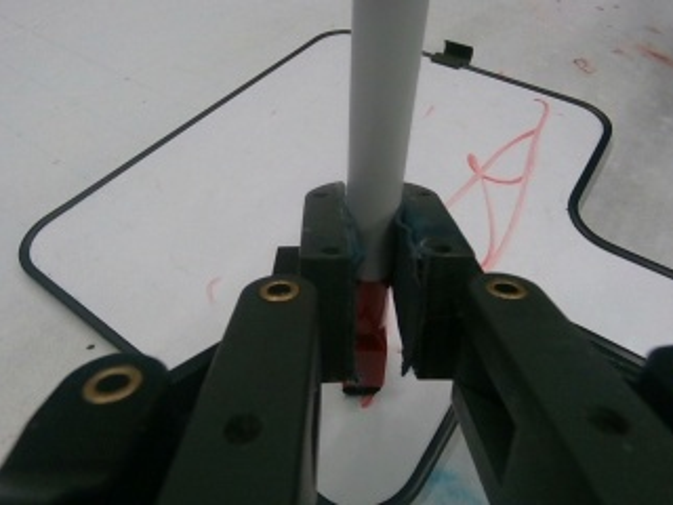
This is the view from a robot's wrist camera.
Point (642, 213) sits 6.8 in from the camera.
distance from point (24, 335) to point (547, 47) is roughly 11.1 in
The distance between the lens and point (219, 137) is 8.0 in.
